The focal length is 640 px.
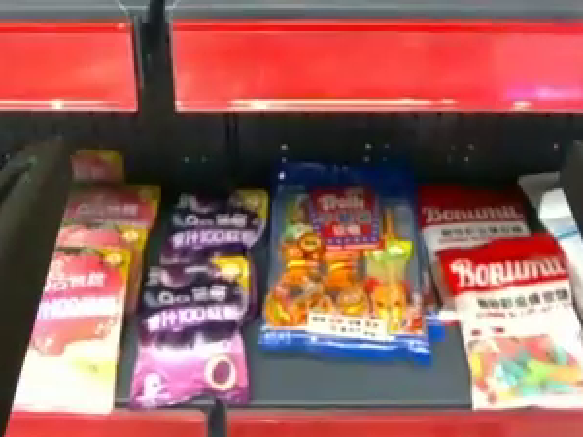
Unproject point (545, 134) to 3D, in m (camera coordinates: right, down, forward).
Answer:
(0.291, -0.096, 0.727)

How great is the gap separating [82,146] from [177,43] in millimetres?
509

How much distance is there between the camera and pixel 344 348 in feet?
1.904

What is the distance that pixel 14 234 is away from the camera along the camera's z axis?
0.321 ft

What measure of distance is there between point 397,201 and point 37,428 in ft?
1.365

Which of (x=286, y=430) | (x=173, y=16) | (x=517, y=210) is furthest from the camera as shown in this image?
(x=517, y=210)

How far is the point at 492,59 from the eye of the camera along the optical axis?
0.894ft

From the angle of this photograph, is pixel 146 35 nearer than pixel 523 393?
Yes

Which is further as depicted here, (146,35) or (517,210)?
(517,210)

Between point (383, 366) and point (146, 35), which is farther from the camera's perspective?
point (383, 366)

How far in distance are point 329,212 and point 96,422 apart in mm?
301

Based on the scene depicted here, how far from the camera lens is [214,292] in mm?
625

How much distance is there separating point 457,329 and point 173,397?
0.271m

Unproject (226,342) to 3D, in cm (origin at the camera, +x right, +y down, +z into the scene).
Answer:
(-5.9, 11.4, 58.5)

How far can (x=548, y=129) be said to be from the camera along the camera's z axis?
72.6cm

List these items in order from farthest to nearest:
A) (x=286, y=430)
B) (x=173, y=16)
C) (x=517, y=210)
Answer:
(x=517, y=210) > (x=286, y=430) > (x=173, y=16)

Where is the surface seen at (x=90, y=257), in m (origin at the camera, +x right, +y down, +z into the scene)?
(-0.200, 0.038, 0.627)

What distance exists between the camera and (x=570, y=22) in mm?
270

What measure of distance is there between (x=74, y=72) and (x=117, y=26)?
2.9 cm

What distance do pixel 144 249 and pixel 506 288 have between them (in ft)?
1.182

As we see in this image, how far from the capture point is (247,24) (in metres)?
0.265

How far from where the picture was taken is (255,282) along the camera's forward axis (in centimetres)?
63.8

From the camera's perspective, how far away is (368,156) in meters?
0.737
